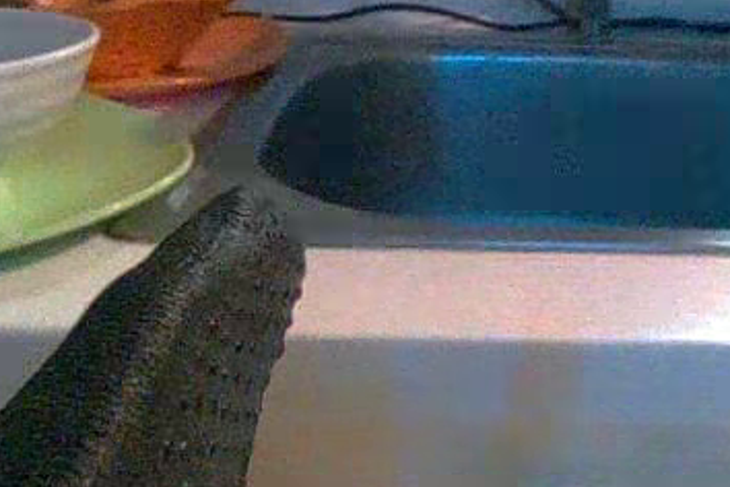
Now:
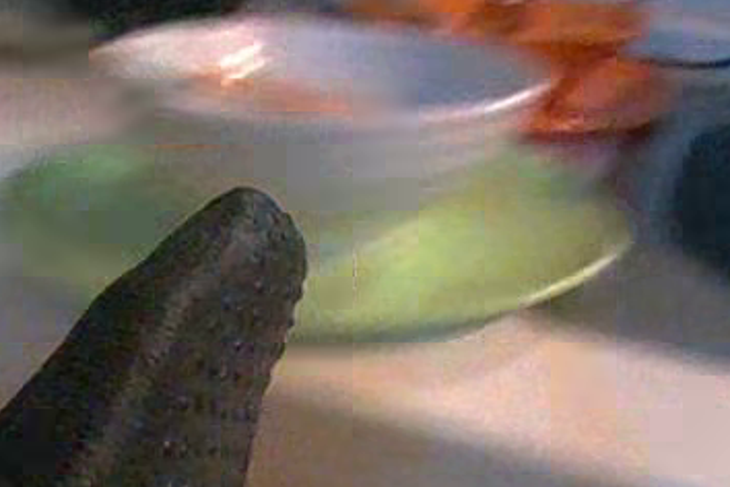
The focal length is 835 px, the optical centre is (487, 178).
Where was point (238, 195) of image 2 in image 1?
on the gripper
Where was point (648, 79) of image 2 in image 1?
[267, 32]
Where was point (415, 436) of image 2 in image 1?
out of view
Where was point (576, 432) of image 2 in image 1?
hidden
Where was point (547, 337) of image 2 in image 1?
[129, 243]
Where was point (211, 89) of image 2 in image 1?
out of view
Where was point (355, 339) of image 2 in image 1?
out of view
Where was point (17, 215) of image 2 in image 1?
out of view
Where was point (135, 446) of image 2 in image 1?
on the gripper
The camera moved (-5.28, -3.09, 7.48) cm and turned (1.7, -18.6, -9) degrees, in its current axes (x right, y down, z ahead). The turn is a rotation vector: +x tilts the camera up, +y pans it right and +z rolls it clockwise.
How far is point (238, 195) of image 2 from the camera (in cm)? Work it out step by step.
Match in image 1: it moves with the camera, so can't triangulate
Depth by eye ≈ 9.6 cm
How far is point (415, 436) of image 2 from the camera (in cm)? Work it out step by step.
Match in image 1: out of view, so can't triangulate
Depth by eye ≈ 23.6 cm
